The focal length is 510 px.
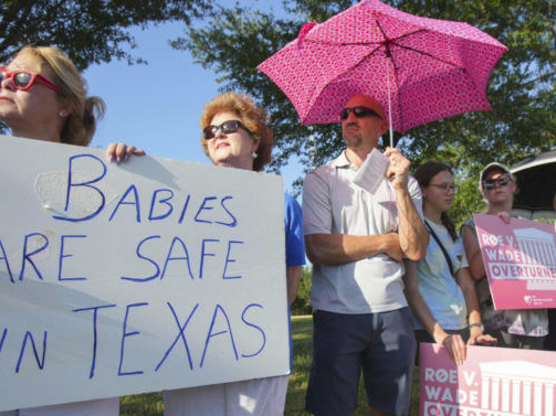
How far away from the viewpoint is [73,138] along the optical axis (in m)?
2.08

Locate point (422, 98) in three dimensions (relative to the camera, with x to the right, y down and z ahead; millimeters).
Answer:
(924, -699, 3174)

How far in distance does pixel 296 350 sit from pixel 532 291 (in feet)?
19.1

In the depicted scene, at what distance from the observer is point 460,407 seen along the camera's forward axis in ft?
8.27

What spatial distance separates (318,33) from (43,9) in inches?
282

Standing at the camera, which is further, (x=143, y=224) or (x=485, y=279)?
(x=485, y=279)

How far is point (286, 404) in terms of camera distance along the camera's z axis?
4.56 m

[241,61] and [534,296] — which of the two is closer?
[534,296]

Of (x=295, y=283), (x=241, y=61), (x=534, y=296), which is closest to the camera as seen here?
(x=295, y=283)

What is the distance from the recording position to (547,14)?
17.8m

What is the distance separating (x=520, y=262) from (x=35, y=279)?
2773mm

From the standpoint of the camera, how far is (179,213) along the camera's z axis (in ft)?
6.33

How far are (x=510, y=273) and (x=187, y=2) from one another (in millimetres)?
8111

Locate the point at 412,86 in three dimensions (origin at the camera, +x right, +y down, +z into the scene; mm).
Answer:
(846, -762, 3124)

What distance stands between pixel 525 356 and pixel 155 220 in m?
1.88

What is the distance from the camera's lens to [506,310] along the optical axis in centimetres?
331

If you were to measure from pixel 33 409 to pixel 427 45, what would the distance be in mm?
2530

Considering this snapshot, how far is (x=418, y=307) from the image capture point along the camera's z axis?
282 centimetres

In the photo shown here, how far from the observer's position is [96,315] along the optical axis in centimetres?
175

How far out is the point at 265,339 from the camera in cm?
197

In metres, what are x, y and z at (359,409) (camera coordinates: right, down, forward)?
(0.72, 1.77, 4.43)

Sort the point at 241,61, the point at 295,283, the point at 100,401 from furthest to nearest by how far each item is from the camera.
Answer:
1. the point at 241,61
2. the point at 295,283
3. the point at 100,401

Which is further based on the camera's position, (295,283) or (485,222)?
(485,222)
